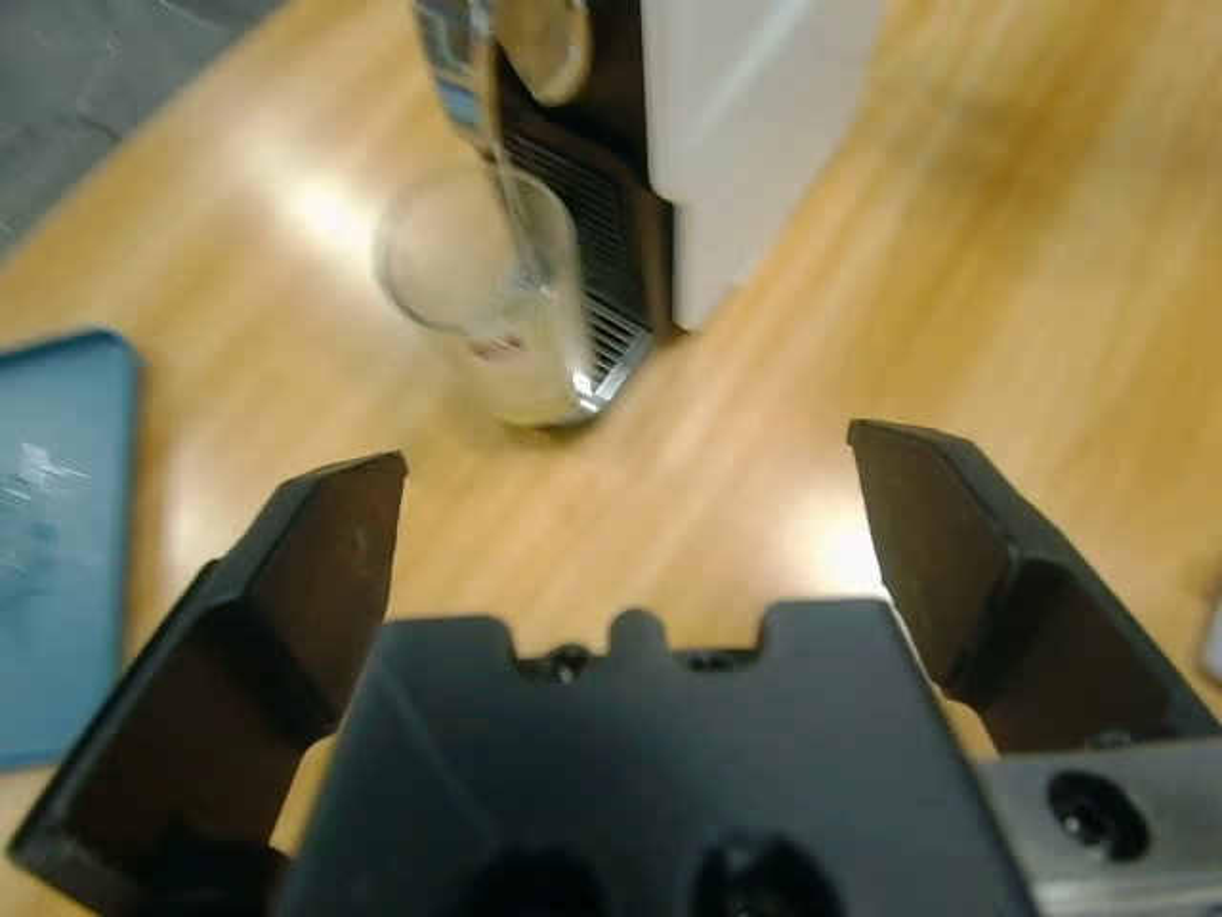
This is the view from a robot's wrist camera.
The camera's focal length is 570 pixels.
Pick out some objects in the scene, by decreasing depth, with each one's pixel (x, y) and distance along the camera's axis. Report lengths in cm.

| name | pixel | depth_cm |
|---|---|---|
| blue plastic tray | [69, 405] | 32.3 |
| white coffee machine | [678, 138] | 18.6 |

